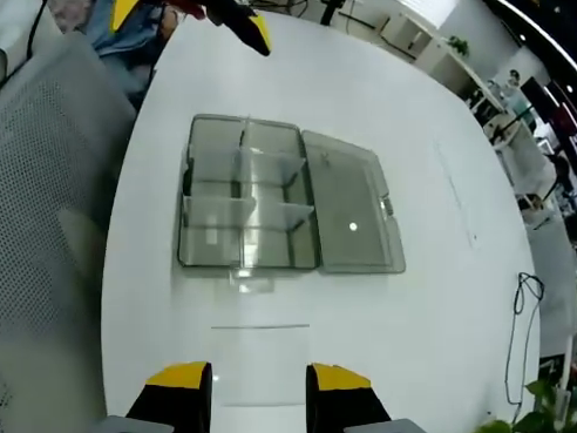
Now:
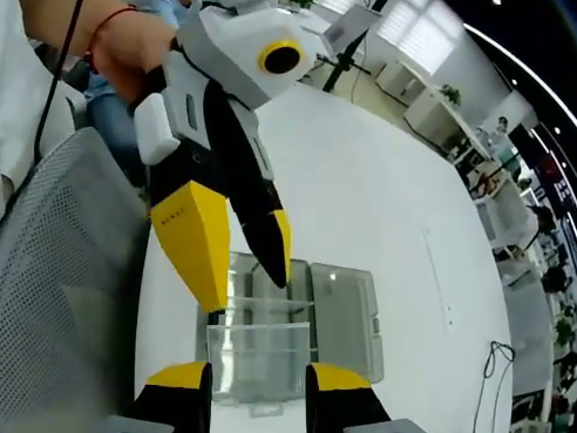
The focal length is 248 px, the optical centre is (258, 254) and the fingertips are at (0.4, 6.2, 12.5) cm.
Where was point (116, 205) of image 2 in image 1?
[100, 99]
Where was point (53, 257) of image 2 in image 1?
[34, 137]
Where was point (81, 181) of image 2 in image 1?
[66, 72]
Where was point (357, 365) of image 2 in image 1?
[369, 250]
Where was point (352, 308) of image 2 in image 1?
[357, 184]
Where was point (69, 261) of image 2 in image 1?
[49, 143]
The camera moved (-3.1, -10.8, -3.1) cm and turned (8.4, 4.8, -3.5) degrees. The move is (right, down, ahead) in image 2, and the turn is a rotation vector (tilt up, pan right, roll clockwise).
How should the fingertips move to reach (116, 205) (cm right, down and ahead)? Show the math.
In image 1: (100, 99)
Lens distortion: too large to triangulate
Depth by eye ≈ 24.5 cm
Right of the camera ≈ -16.1 cm
Down from the camera ≈ -5.5 cm
From the fingertips = (right, down, depth) - fingertips = (-16.1, -5.5, 24.5) - (0.4, 6.2, 12.5) = (-16.5, -11.7, 12.0) cm
Between the fingers? no
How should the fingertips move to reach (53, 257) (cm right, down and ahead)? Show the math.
In image 1: (34, 137)
Lens distortion: too large to triangulate
Depth by eye ≈ 16.9 cm
Right of the camera ≈ -18.7 cm
Down from the camera ≈ 0.3 cm
From the fingertips = (right, down, depth) - fingertips = (-18.7, 0.3, 16.9) - (0.4, 6.2, 12.5) = (-19.1, -5.9, 4.4) cm
Between the fingers? no
